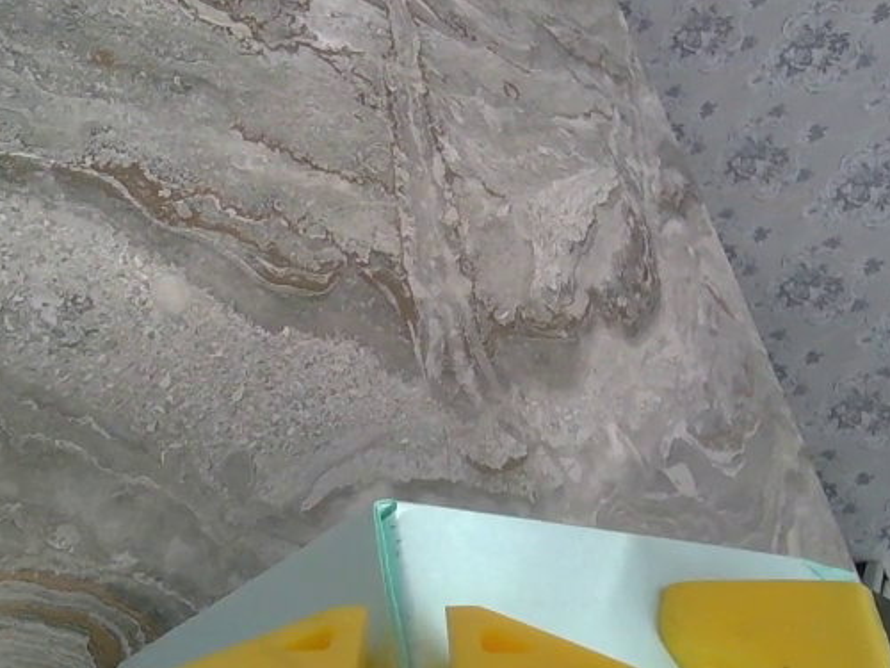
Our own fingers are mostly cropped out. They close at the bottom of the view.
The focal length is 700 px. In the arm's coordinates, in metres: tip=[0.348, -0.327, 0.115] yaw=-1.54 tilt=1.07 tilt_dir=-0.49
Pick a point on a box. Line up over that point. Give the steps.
Box: at (563, 570)
Spot straight below the gripper: (402, 647)
Gap right in the picture ≈ 0.038 m
Gap up in the picture ≈ 0.015 m
Picture right, in the arm's axes = (cos(yaw), sin(yaw)) = (cos(-1.54), sin(-1.54)) = (0.031, -1.000)
Picture up, in the arm's axes = (-sin(yaw), cos(yaw)) = (1.000, 0.031)
Move = gap right * picture right + gap up * picture up = 0.038 * (0.031, -1.000) + 0.015 * (1.000, 0.031) = (0.016, -0.038) m
Goal = tip + move = (0.348, -0.327) + (0.016, -0.038) = (0.364, -0.365) m
Distance to move = sqrt(0.016^2 + (-0.038)^2) = 0.041 m
Lined up already (within 0.02 m)? 0.041 >= 0.02, so no
